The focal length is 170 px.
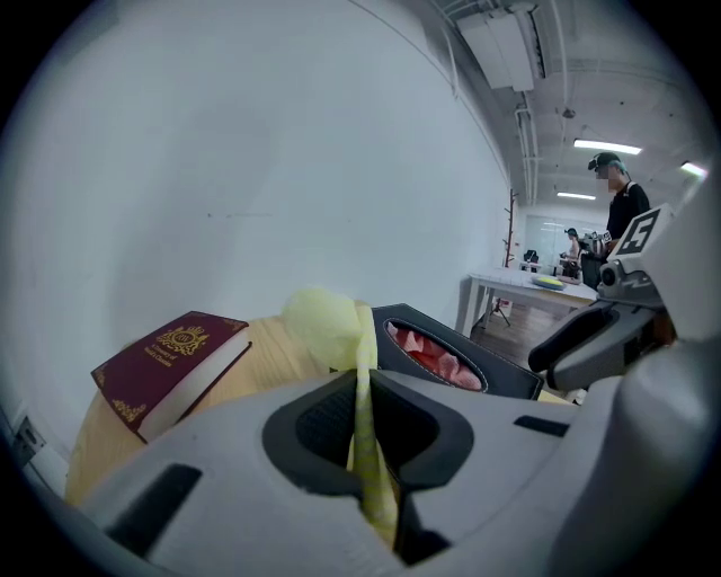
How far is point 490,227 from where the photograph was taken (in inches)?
54.23

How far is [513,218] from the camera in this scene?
1702mm

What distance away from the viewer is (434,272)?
2.637 ft

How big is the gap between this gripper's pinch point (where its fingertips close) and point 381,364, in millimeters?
20

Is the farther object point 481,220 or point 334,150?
point 481,220

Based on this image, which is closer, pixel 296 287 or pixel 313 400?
pixel 313 400

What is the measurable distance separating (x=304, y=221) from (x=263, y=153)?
0.183 meters

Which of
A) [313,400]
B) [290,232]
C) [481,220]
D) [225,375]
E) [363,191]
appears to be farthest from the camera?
[481,220]

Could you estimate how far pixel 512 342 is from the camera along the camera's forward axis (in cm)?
148.7

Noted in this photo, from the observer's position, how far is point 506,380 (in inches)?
4.16

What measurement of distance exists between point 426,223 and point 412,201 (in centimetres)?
13.0

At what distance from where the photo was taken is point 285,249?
1.209 ft

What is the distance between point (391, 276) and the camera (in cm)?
61.2

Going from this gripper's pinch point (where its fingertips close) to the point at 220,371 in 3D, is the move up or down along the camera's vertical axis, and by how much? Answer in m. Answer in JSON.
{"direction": "down", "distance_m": 0.066}

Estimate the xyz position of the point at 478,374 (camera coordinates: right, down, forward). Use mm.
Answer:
(100, 73, 118)

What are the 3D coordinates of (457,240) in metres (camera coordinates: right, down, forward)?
(0.585, -0.288, 0.917)

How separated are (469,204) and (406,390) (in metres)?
1.283

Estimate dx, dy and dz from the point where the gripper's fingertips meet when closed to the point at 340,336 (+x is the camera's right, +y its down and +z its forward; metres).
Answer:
(-0.021, -0.021, 0.002)

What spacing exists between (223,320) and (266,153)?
355mm

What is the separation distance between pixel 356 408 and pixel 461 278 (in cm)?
119.9

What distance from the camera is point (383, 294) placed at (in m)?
0.603

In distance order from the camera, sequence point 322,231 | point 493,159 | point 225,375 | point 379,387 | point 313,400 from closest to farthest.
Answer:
point 313,400
point 379,387
point 225,375
point 322,231
point 493,159

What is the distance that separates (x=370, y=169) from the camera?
1.499ft

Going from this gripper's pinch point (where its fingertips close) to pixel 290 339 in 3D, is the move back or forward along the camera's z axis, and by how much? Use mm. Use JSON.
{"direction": "forward", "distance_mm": 193}

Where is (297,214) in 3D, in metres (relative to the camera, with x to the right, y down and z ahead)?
(-0.145, -0.173, 0.368)

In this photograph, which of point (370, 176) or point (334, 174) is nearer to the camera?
point (334, 174)

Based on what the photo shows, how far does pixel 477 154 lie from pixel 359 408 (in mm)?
1734
